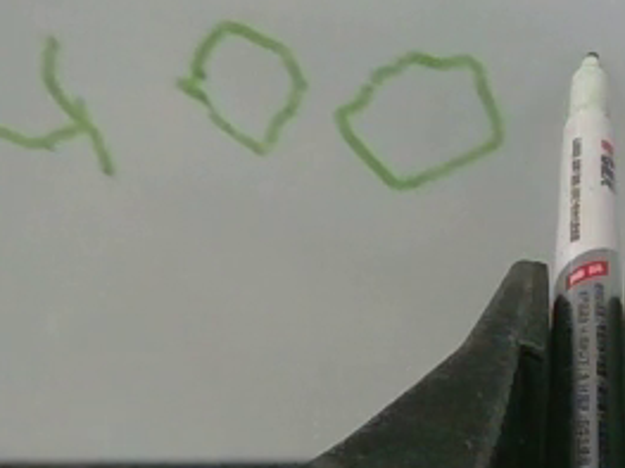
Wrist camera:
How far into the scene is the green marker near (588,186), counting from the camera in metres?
0.167 meters, roughly.
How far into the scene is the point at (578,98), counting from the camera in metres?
0.197 meters, roughly.
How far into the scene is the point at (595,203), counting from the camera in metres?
0.163 meters, roughly.
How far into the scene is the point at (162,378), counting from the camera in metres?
0.309 meters, roughly.
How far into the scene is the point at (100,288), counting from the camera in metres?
0.300 meters, roughly.
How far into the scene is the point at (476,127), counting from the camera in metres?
0.249 meters, roughly.
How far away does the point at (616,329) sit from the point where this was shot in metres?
Its depth is about 0.115 meters.
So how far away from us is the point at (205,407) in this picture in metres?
The camera is 0.309 meters from the point at (205,407).
